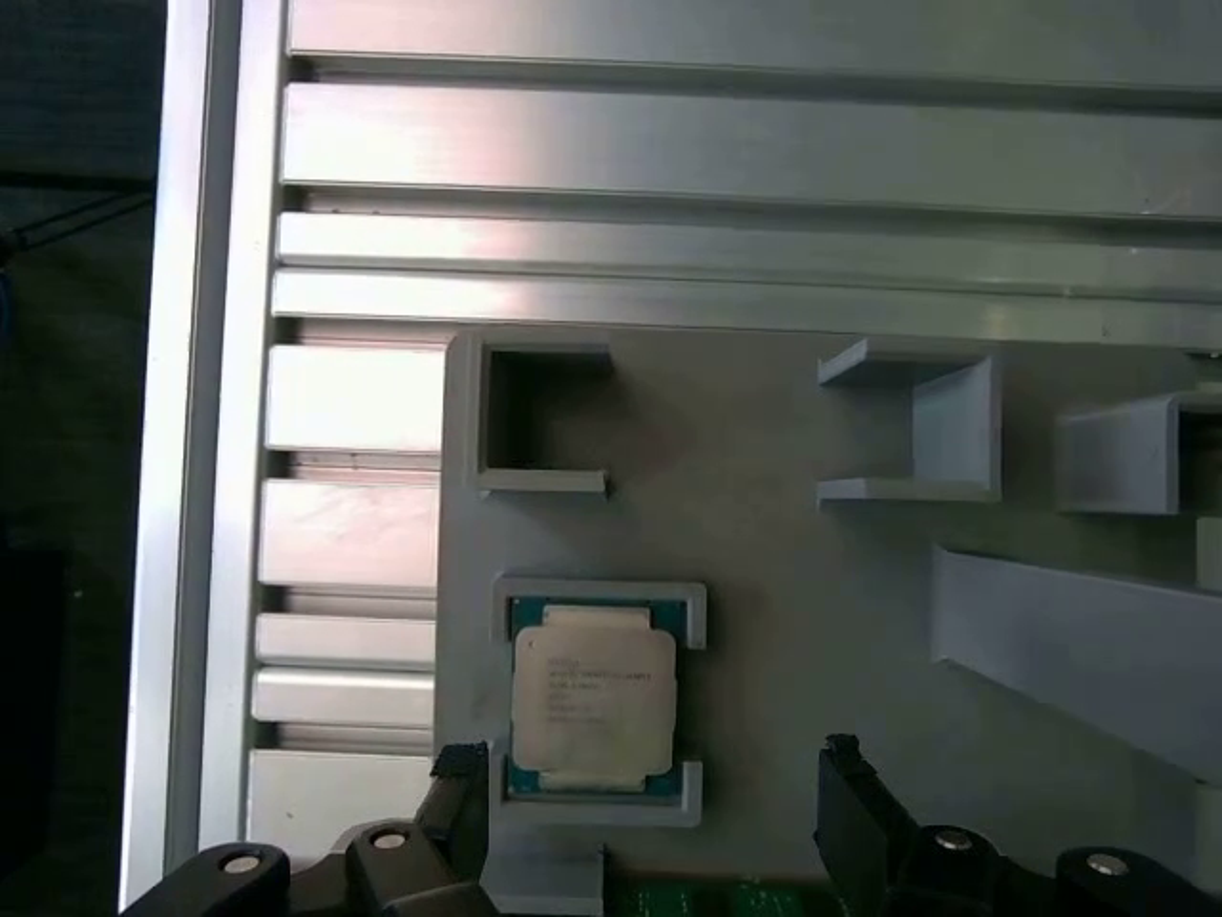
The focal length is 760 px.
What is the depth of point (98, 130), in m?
1.10
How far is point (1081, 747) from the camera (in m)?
0.22
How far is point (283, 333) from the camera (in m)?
0.23
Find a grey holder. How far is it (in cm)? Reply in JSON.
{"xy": [1135, 457], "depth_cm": 19.0}
